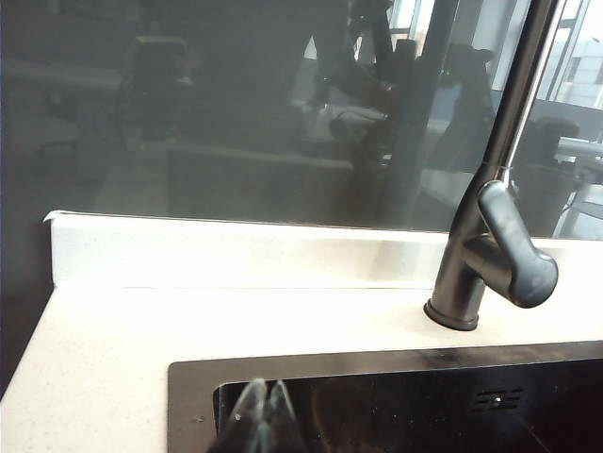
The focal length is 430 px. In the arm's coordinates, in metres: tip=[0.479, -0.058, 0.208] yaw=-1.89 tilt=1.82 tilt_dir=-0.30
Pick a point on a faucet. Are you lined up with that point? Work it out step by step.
Faucet: pixel (491, 250)
Spot straight below the gripper: below the image
Offset right in the image ≈ 0.147 m
Offset up in the image ≈ 0.224 m
Image right, in the arm's axes = (cos(yaw), sin(yaw)) = (cos(-1.89), sin(-1.89)) = (-0.314, -0.949)
Image up, in the arm's axes = (-sin(yaw), cos(yaw)) = (0.949, -0.314)
Move = offset right × image right + offset up × image up = 0.147 × (-0.314, -0.949) + 0.224 × (0.949, -0.314) = (0.166, -0.210) m
New position = tip + move = (0.479, -0.058) + (0.166, -0.210) = (0.645, -0.268) m
Distance to move = √(0.166² + (-0.210)²) = 0.268 m
Lined up (within 0.02 m)? 0.268 ≥ 0.02, so no
